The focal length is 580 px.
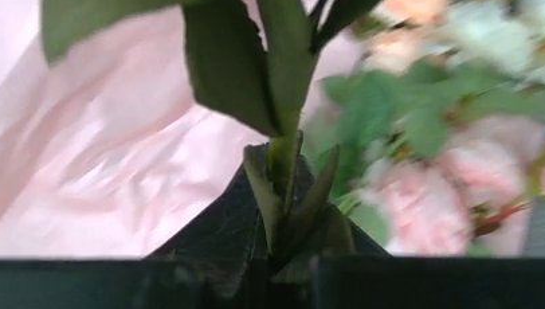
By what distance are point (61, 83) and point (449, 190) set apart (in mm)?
259

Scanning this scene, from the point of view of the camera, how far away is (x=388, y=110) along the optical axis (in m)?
0.38

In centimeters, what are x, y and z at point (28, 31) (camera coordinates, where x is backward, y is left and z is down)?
(-34.8, 14.7, -7.4)

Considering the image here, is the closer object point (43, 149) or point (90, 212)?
point (43, 149)

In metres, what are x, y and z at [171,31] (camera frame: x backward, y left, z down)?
(-0.399, 0.070, -0.086)

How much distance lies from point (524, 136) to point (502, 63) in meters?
0.07

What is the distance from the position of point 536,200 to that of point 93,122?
1.033ft

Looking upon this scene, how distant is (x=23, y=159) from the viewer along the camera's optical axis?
42.6 centimetres

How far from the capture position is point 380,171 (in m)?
0.37

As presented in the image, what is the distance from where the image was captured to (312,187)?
0.386 feet

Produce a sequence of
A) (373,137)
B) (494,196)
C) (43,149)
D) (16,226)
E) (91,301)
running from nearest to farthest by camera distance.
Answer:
(91,301) < (494,196) < (373,137) < (43,149) < (16,226)

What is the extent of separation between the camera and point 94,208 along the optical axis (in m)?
0.47

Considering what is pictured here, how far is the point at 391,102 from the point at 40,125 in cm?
24.3

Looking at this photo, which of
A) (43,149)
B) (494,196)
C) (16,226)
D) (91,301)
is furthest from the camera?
(16,226)

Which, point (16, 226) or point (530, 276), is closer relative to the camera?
point (530, 276)

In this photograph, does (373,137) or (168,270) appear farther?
(373,137)

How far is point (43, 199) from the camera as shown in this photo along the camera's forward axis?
18.18 inches

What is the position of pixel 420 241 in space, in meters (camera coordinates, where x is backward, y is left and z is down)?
(-0.342, -0.087, 0.050)

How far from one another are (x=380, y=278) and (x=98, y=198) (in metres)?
0.45

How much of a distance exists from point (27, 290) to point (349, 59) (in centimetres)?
41.4

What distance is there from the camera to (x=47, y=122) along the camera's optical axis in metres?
0.41

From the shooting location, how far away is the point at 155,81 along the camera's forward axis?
1.395 ft

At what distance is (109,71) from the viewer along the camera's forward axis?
1.329 feet
